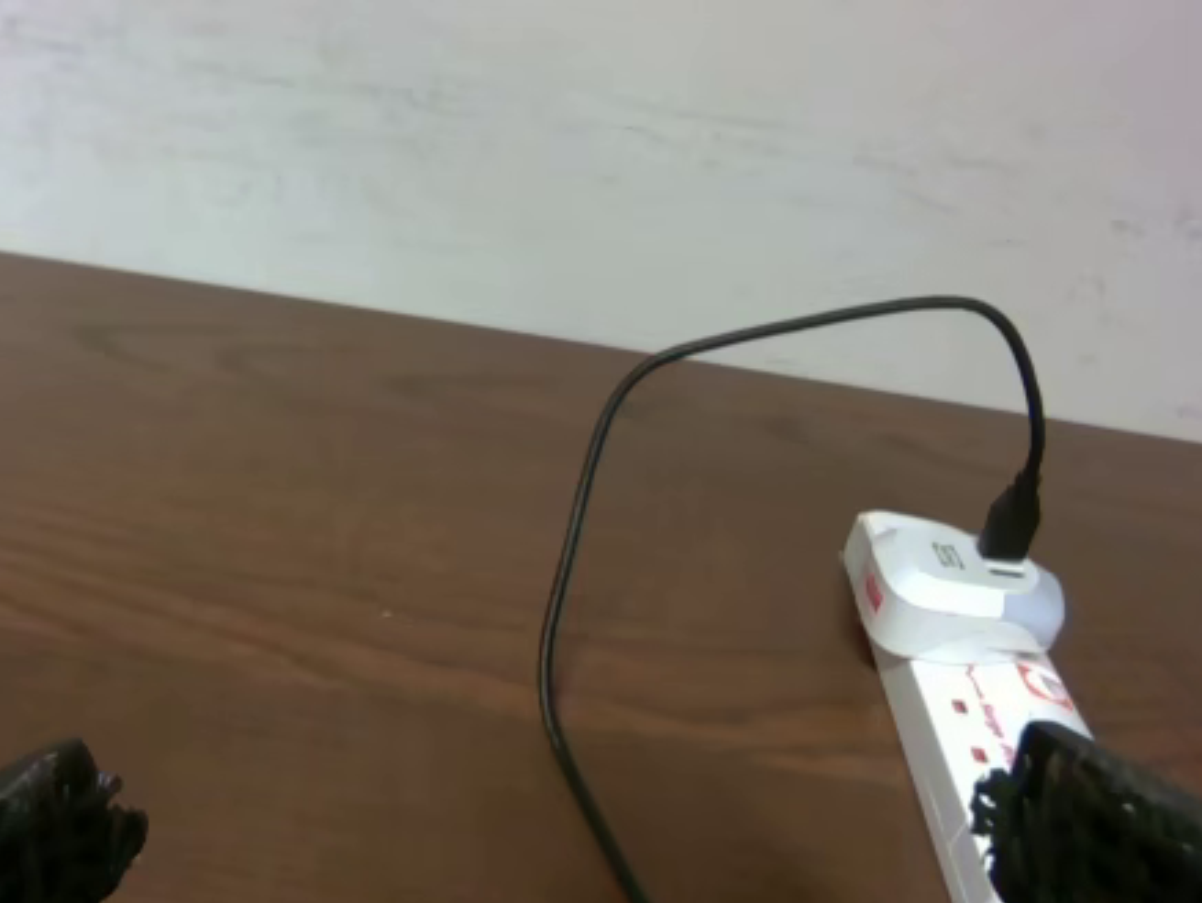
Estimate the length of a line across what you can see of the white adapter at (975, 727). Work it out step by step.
Actual span ≈ 5.9 cm
Endpoints: (906, 750), (1068, 698)
Apparent span = √((1068 − 906)² + (750 − 698)²) = 170 px
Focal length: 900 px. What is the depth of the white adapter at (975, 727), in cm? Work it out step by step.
Depth = focal length × actual span / apparent span = 900 × 5.9 / 170 = 31.2 cm
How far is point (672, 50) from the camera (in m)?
0.521
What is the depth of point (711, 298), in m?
0.593
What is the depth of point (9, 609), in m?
0.335
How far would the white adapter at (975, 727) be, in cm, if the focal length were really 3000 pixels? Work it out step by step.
Depth = focal length × actual span / apparent span = 3000 × 5.9 / 170 = 104.1 cm
